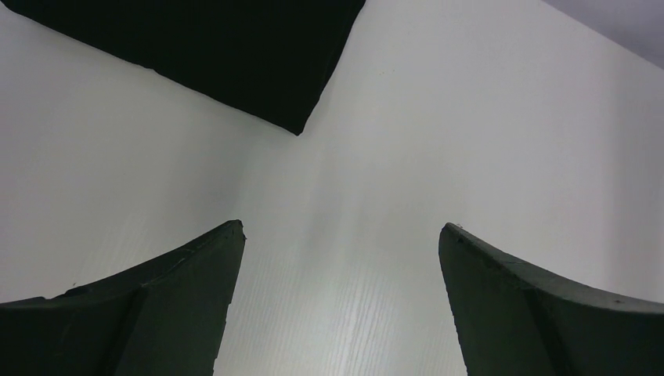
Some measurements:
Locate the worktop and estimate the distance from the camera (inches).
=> (438, 117), 15.4 in
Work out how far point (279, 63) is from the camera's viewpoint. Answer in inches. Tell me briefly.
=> Point (279, 63) is at a depth of 13.0 in.
